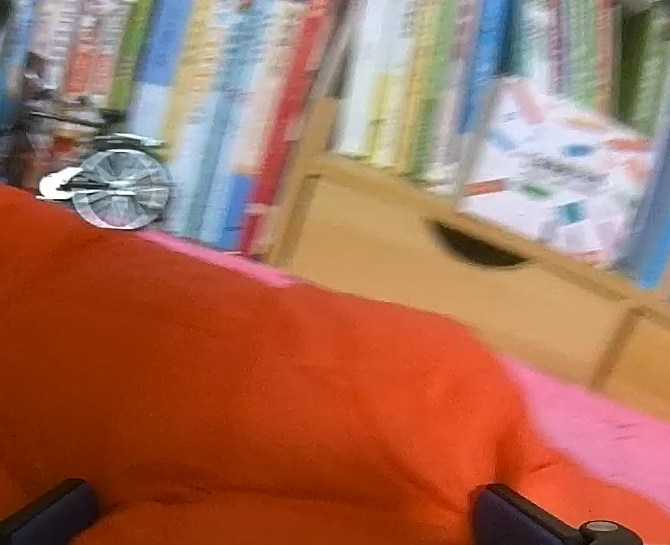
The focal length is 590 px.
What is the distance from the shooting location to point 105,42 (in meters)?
0.39

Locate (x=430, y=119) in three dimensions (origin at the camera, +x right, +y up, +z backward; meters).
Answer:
(0.070, 0.113, -0.421)

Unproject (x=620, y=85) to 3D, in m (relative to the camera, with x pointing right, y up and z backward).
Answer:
(0.219, 0.150, -0.403)

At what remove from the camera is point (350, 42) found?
40.5 centimetres

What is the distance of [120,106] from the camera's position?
407mm

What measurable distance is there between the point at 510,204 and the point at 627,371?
147mm

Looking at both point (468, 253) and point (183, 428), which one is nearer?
point (183, 428)

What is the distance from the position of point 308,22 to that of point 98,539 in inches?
12.92

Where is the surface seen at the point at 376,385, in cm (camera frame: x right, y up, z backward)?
(1.1, -2.9, -15.2)

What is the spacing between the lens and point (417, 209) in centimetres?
37.1

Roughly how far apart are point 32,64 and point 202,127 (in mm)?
142

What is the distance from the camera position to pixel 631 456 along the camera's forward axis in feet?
1.07

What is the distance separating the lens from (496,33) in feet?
1.31

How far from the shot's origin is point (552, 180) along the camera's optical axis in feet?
1.18

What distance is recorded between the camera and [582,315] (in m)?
0.38

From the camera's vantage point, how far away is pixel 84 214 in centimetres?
37.8

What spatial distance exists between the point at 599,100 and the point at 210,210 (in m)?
0.30

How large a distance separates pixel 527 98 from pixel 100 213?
290 mm

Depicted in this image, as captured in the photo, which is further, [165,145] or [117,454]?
[165,145]

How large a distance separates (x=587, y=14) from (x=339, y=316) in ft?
1.18

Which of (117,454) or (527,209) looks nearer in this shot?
(117,454)
